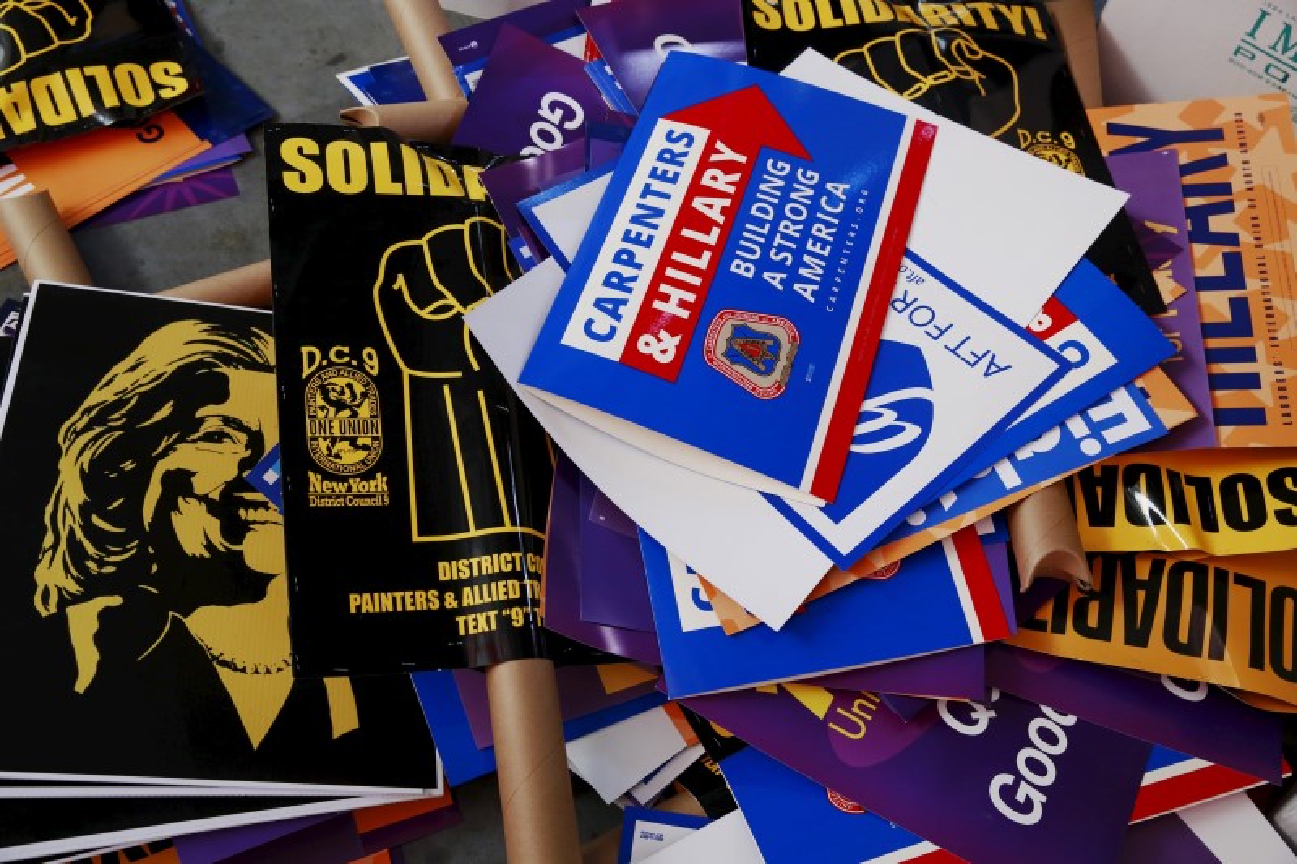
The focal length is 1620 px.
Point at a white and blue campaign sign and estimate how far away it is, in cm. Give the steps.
Position in the image: (738, 276)
Edge pixels: (667, 457), (809, 88)
Apparent span = sqrt((809 - 667)^2 + (457 - 88)^2) = 395 px
Physical span: about 34.1 cm
Depth = focal length * physical span / apparent span = 1620 * 34.1 / 395 = 139.9 cm
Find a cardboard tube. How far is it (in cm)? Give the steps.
Position in the image: (532, 764)
Edge pixels: (517, 660), (547, 863)
Apparent span = sqrt((547 - 517)^2 + (863 - 660)^2) = 205 px
Physical span: about 16.7 cm
Depth = focal length * physical span / apparent span = 1620 * 16.7 / 205 = 132.0 cm
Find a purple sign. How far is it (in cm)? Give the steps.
Position in the image: (957, 767)
Edge pixels: (684, 702), (1132, 806)
Apparent span = sqrt((1132 - 684)^2 + (806 - 702)^2) = 460 px
Physical span: about 39.1 cm
Depth = focal length * physical span / apparent span = 1620 * 39.1 / 460 = 137.7 cm
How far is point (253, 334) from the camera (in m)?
1.561
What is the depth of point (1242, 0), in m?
1.558
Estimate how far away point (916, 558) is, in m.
1.365
